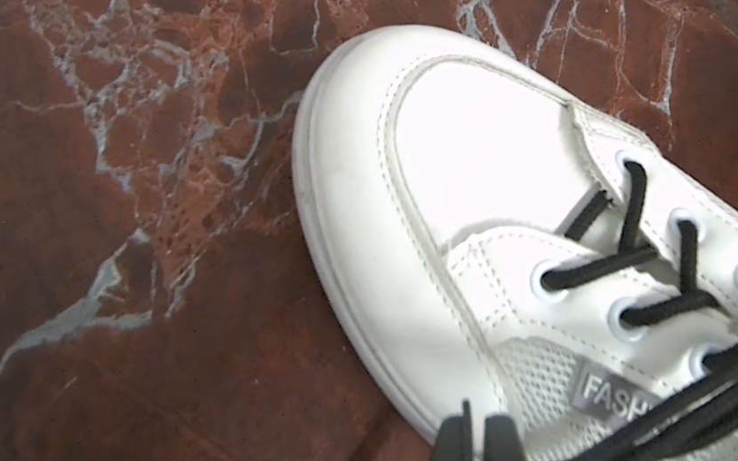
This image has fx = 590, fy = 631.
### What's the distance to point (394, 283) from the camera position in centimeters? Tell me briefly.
Roughly 14.8 cm.

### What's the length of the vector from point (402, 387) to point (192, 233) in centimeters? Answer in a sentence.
My estimate is 7.2 cm.

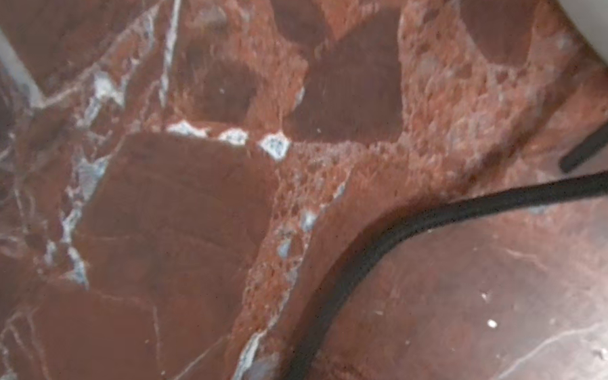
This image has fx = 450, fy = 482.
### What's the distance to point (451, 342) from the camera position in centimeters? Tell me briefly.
Roughly 10.1 cm.

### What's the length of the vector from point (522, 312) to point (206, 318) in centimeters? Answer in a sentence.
My estimate is 7.3 cm.

